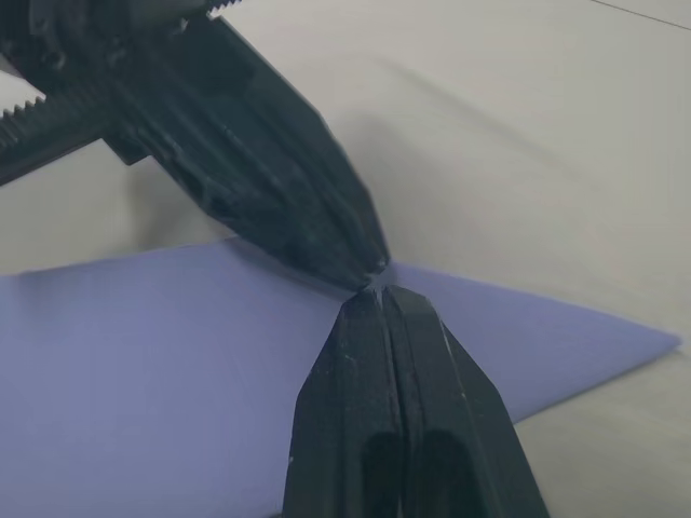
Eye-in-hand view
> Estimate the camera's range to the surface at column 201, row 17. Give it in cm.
9.8 centimetres
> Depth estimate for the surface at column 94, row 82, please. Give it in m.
0.096 metres
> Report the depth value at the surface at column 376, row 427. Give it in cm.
5.8 centimetres
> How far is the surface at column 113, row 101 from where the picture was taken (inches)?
3.8 inches
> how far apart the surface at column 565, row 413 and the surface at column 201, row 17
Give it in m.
0.119 metres
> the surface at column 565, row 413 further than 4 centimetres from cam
yes
